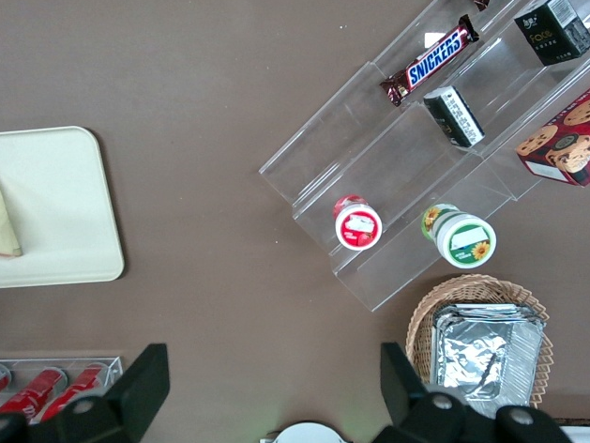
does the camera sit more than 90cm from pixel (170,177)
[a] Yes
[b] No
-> b
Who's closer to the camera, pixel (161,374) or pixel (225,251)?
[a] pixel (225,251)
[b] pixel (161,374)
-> b
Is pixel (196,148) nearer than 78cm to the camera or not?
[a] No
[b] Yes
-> b
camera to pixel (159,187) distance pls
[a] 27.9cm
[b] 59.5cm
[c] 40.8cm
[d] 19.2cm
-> b
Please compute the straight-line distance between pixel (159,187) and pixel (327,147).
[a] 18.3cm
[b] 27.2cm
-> b
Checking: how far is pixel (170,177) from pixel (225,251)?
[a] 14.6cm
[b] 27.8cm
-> a
